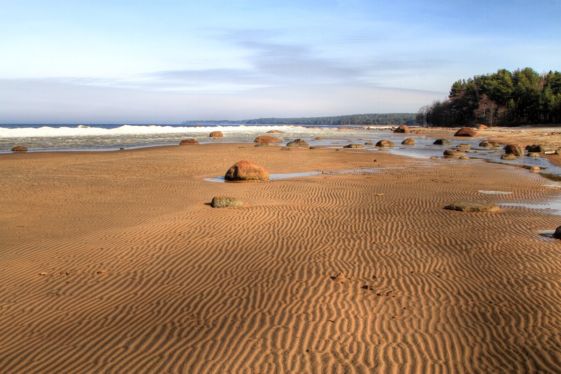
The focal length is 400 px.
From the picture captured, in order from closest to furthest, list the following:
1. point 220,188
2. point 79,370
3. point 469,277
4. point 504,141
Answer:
point 79,370 → point 469,277 → point 220,188 → point 504,141

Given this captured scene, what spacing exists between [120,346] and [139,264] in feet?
9.61

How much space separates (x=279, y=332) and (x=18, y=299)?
172 inches

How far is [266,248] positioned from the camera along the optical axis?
9.02m

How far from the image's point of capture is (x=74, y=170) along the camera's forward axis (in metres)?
21.1

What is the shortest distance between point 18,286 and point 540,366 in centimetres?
810

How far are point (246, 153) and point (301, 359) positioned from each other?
1110 inches

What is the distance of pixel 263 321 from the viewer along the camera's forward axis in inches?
230

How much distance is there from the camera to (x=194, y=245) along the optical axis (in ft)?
30.0

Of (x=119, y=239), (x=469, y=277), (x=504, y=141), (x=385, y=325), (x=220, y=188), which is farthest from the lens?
(x=504, y=141)

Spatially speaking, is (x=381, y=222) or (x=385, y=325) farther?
(x=381, y=222)

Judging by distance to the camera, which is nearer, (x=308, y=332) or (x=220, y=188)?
(x=308, y=332)

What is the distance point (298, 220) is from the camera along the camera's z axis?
11.4 meters

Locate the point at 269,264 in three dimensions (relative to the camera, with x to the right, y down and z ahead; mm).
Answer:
(-214, 1574, 8039)

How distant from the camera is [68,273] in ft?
24.6

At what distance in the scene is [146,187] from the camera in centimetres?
1650

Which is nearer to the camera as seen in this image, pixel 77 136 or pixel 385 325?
pixel 385 325

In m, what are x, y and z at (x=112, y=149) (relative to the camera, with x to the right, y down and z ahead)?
(-15.02, -3.32, 35.31)

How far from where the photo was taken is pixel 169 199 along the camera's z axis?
14148 millimetres

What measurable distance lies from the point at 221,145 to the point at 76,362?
1505 inches

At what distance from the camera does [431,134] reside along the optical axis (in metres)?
70.8

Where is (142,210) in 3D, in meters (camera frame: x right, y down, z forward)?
(-4.32, 0.74, 12.41)

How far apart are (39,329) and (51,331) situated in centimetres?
22
